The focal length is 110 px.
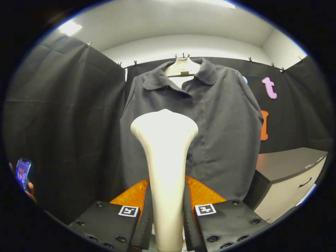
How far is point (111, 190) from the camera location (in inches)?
29.36

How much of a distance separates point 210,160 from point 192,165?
51mm

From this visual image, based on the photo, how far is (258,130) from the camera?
0.23m

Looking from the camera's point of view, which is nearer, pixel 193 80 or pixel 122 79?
pixel 193 80

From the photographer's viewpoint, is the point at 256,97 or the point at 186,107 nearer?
the point at 186,107

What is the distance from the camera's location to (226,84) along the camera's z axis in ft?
1.02

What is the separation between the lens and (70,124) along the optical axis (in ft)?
1.61

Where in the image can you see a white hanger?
(182, 66)

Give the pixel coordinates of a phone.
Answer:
(23, 172)

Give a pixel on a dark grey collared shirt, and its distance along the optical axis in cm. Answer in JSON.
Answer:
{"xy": [217, 119], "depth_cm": 29.4}

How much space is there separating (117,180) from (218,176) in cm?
92.7

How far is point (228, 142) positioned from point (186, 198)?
241mm

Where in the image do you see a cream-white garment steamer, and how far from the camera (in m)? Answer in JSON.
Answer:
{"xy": [165, 157], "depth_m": 0.119}

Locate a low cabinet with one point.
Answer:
(287, 174)

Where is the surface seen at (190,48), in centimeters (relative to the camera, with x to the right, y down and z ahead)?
(38.4, -158.5, 153.4)

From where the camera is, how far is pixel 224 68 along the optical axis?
334mm

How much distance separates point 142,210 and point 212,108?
0.31m

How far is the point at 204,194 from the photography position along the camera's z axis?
0.284 feet

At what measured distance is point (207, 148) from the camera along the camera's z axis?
0.29 m

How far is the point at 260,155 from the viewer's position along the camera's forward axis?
397mm

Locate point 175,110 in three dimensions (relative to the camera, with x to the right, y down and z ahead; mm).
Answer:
(21, -53, 327)

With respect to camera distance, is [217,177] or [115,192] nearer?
[217,177]
